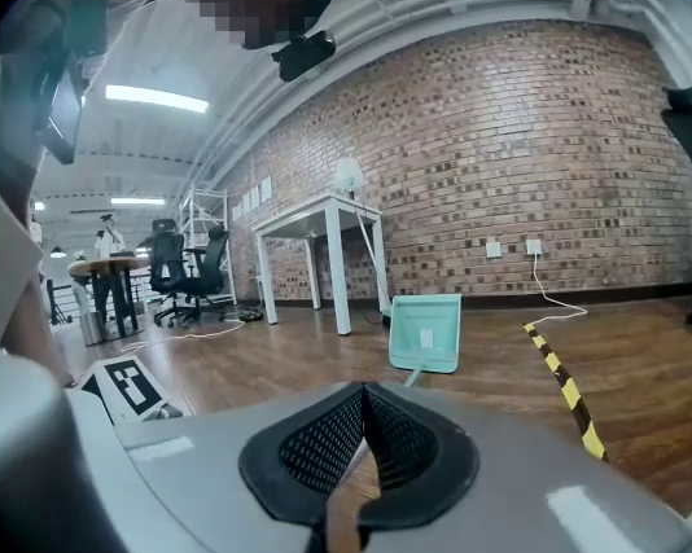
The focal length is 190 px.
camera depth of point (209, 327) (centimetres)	156.3
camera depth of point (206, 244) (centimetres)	288.3
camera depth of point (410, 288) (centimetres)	136.4
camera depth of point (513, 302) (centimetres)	94.5
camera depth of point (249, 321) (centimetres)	163.4
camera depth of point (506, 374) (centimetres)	40.4
